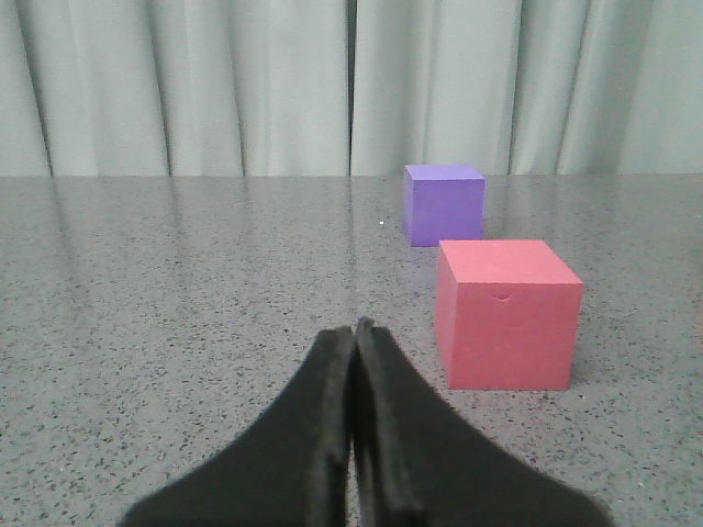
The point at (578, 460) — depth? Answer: roughly 9.0 inches
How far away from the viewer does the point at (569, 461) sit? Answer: roughly 9.0 inches
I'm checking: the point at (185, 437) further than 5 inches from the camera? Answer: yes
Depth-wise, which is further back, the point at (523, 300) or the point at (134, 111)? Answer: the point at (134, 111)
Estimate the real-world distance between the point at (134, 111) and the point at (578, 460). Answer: roughly 25.0 inches
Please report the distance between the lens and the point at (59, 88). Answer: roughly 26.7 inches
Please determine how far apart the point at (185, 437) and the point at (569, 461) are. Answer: roughly 6.6 inches
